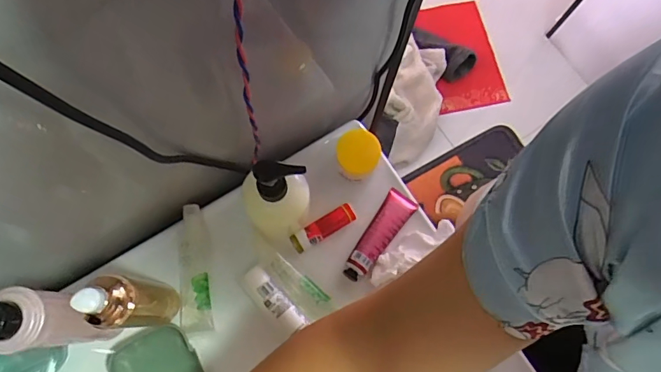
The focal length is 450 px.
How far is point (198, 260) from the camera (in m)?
0.463
